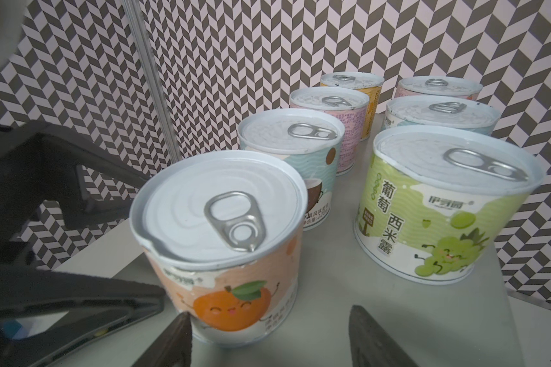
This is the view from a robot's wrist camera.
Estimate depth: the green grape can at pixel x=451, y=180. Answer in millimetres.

The camera is 98 millimetres from the green grape can at pixel x=451, y=180.

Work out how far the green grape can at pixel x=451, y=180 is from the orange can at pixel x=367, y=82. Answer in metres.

Roughly 0.193 metres in a straight line.

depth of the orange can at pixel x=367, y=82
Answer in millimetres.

247 millimetres from the camera.

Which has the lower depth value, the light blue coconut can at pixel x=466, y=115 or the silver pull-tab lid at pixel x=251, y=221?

Closer: the silver pull-tab lid

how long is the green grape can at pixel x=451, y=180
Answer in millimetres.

I'd say 91 millimetres.

